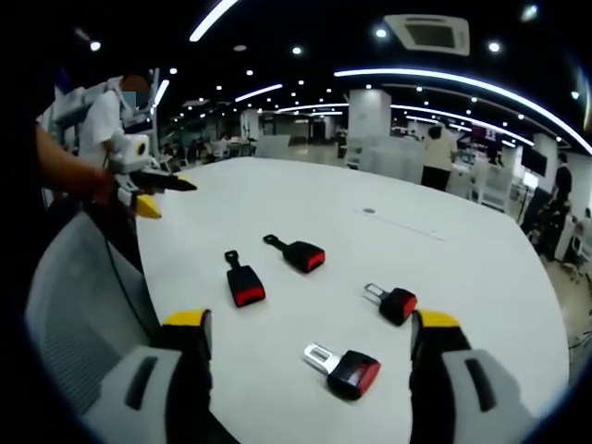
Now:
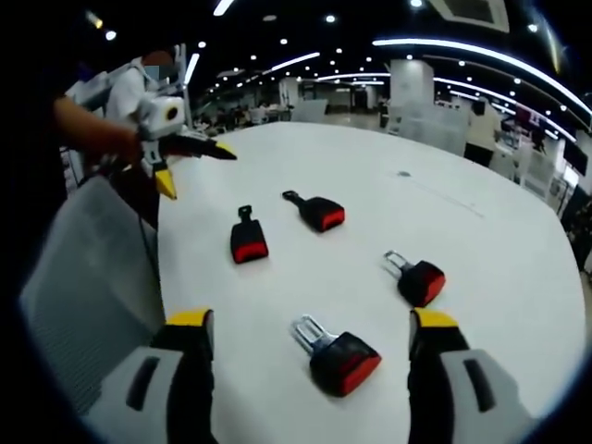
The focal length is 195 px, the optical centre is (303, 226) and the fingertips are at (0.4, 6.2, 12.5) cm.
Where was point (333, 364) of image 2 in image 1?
[346, 375]
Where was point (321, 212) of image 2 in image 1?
[306, 255]
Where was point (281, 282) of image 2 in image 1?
[283, 319]
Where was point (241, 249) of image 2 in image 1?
[241, 294]
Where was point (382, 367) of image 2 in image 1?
[381, 373]
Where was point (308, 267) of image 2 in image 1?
[302, 304]
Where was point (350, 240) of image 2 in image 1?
[332, 278]
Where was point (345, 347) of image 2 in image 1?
[352, 361]
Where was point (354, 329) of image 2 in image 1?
[355, 347]
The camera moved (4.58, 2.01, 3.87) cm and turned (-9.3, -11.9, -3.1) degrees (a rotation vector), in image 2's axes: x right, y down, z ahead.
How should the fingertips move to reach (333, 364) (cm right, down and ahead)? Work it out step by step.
In image 1: (346, 375)
Lens distortion: too large to triangulate
Depth ~ 12.4 cm
Right of the camera ~ 2.4 cm
Down from the camera ~ 10.8 cm
From the fingertips = (right, down, depth) - fingertips = (2.4, 10.8, 12.4) - (0.4, 6.2, 12.5) = (2.0, 4.6, -0.1) cm
Would the fingertips close on that exact spot? no
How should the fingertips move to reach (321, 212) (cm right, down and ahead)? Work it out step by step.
In image 1: (306, 255)
Lens distortion: small
Without the rotation = (306, 255) rotated by (9.3, 11.9, 3.1) degrees = (346, 225)
Parallax in x = 346 - 321 = 25 px
Pixels from centre = 346 - 303 = 43 px
Depth = (focal length * move right - pixels from centre * move ahead) / parallax = (195 * 4.58 - 43 * 3.87) / 25 = (893.1 - 166.41) / 25 = 726.69 / 25 = 29.1 cm
Right of the camera = (x - centre x) * depth / focal length = (321 - 303) * 29.1 / 195 = 2.7 cm
Down from the camera = (y - centre y) * depth / focal length = (212 - 226) * 29.1 / 195 = -2.1 cm
From the fingertips = (right, down, depth) - fingertips = (2.7, -2.1, 29.1) - (0.4, 6.2, 12.5) = (2.3, -8.3, 16.6) cm
Would the fingertips close on that exact spot? no
